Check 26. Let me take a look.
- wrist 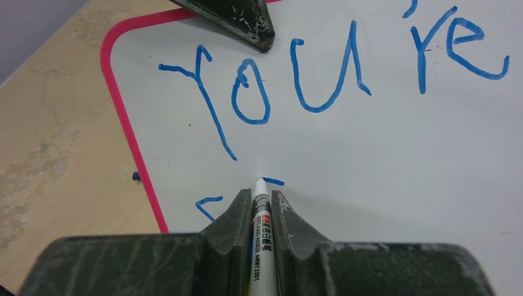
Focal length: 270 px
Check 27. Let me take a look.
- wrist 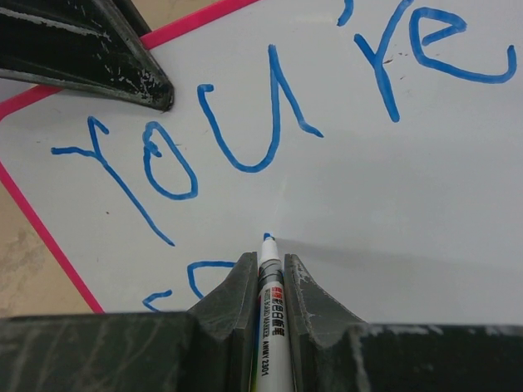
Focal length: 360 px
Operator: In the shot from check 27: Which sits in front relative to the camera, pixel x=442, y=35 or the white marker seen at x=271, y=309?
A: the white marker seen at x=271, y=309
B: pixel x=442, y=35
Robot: A
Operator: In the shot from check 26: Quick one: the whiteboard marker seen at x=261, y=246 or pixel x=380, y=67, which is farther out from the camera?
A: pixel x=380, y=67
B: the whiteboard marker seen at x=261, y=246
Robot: A
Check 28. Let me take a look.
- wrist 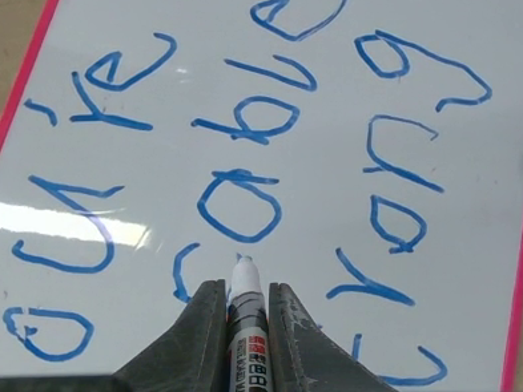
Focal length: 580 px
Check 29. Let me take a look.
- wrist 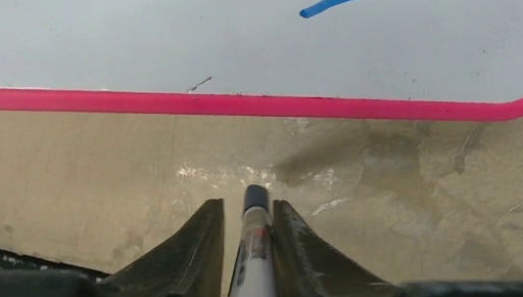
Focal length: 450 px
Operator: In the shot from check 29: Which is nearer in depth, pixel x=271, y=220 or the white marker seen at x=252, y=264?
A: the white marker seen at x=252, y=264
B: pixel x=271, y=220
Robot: A
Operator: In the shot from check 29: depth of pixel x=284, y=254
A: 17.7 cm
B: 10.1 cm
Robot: B
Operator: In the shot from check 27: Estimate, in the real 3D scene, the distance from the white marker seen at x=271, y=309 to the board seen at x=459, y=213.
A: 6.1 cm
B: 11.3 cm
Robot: B
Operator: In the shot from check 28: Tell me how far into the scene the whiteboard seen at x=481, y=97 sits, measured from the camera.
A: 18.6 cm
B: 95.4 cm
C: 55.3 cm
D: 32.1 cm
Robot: D
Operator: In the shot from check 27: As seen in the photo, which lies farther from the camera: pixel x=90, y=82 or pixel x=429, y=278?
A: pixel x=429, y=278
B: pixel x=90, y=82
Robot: A
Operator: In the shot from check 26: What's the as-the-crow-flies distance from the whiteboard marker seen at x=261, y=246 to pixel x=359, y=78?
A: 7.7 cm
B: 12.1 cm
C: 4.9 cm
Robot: B
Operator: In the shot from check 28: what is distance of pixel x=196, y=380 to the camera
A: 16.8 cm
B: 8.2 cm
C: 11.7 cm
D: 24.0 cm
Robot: B
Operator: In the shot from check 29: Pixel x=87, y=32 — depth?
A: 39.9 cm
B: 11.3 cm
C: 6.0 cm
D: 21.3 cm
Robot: B
